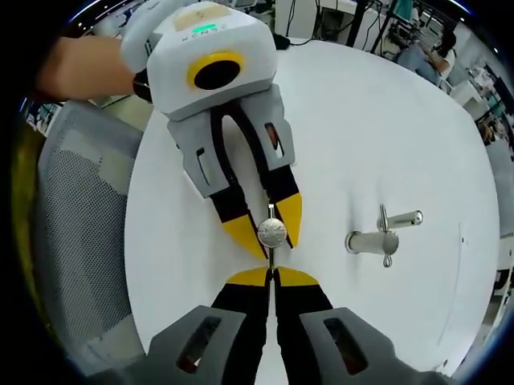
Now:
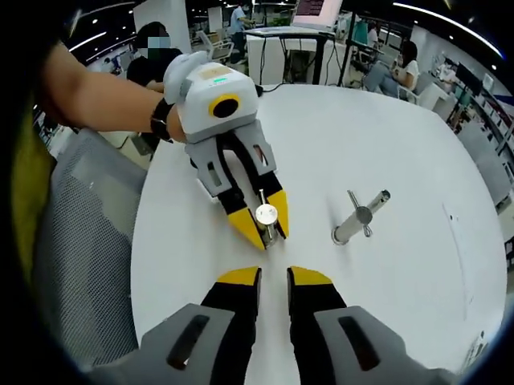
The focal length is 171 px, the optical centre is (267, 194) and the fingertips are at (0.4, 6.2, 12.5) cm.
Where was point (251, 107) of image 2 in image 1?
[264, 70]
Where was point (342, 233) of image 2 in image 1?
[358, 244]
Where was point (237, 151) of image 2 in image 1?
[243, 129]
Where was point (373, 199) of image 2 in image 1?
[401, 214]
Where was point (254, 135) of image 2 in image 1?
[268, 107]
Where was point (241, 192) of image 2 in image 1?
[242, 190]
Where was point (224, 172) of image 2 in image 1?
[219, 163]
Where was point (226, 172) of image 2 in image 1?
[223, 163]
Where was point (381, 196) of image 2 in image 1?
[412, 217]
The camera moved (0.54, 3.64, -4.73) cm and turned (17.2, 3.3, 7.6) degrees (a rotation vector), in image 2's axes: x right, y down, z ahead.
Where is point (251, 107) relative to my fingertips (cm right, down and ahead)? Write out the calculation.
In image 1: (264, 70)
Lens distortion: too large to triangulate
Estimated depth ~ 14.5 cm
Right of the camera ~ -1.5 cm
Down from the camera ~ -8.1 cm
Offset = (right, down, depth) - fingertips = (-1.5, -8.1, 14.5) - (0.4, 6.2, 12.5) = (-1.9, -14.3, 2.0) cm
Between the fingers? no
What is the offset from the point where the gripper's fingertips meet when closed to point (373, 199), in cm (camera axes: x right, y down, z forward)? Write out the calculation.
In image 1: (401, 214)
Lens distortion: significant, but it mostly cancels in the depth
With the camera's turn undone = (401, 214) rotated by (-17.2, -3.3, -7.6) degrees = (399, 249)
Disparity in y = 249 - 199 = 50 px
Pixels from centre = 249 - 194 = 55 px
Depth = (focal length * move down - pixels from centre * move ahead) / disparity = (171 * 3.64 - 55 * (-4.73)) / 50 = (622.44 - (-260.15)) / 50 = 882.59 / 50 = 17.7 cm
Right of the camera ~ 12.8 cm
Down from the camera ~ 0.7 cm
Offset = (right, down, depth) - fingertips = (12.8, 0.7, 17.7) - (0.4, 6.2, 12.5) = (12.4, -5.5, 5.2) cm
Between the fingers? no
